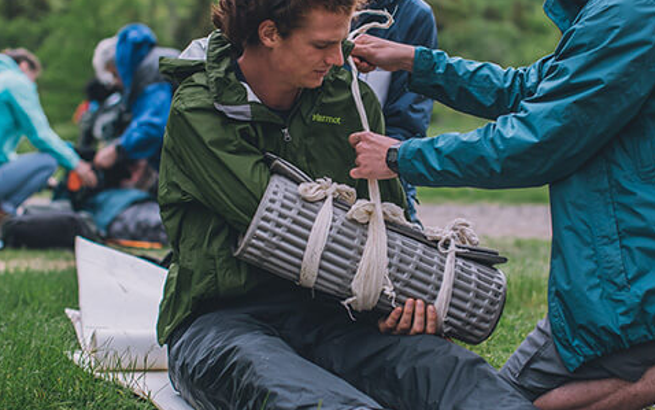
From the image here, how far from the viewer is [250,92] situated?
3.70 meters

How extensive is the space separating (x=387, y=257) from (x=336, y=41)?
2.77ft

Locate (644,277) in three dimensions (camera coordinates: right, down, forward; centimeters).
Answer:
(106, 24, 321)

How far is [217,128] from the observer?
141 inches

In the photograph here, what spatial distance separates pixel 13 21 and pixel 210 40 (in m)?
80.9

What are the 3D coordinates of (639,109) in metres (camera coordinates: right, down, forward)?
(1.08, -0.33, 3.28)

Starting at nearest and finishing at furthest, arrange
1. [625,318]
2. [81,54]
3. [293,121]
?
[625,318]
[293,121]
[81,54]

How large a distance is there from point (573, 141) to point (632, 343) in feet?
2.37

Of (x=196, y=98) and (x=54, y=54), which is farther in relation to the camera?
(x=54, y=54)

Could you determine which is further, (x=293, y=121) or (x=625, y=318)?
(x=293, y=121)

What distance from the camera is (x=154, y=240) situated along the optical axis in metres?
9.58

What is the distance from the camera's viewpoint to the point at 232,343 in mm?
3454

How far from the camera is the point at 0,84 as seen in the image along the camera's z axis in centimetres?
1011

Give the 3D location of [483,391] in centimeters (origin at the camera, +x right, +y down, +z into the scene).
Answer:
(53, 63, 327)

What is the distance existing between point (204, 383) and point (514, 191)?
16514mm

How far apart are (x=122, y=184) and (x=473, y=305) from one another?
7.18m

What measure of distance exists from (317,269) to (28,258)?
6.04m

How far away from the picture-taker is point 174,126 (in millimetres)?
3644

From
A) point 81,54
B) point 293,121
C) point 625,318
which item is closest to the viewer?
point 625,318

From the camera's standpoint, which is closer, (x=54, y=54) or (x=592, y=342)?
(x=592, y=342)

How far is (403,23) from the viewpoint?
16.4 ft

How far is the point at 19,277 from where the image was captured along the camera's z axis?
685cm

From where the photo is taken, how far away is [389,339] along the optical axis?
362cm
